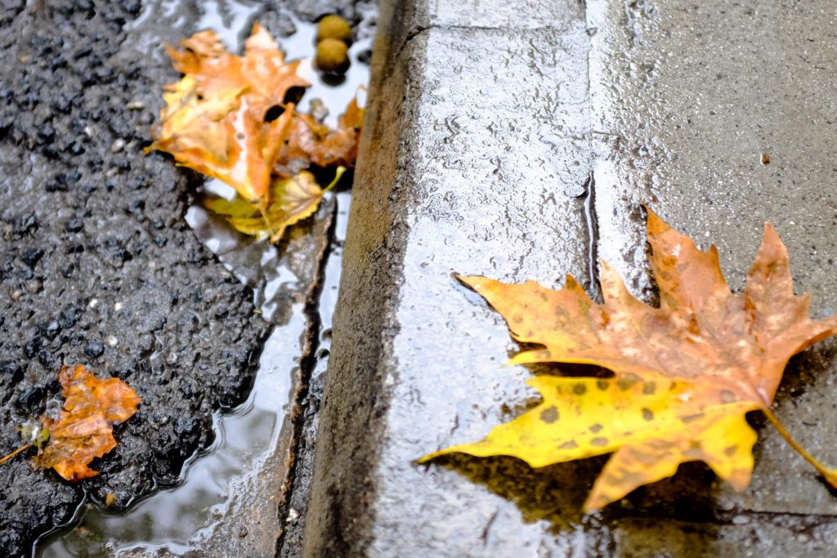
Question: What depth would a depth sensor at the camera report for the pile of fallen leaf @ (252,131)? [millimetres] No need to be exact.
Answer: 705

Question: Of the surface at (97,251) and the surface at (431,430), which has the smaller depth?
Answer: surface at (431,430)

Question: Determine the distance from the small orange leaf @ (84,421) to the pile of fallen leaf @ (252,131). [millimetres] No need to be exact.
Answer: 209

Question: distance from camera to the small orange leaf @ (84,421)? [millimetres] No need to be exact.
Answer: 612

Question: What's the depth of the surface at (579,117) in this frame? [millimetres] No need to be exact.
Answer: 606

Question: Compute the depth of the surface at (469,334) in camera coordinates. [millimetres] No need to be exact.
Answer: 543

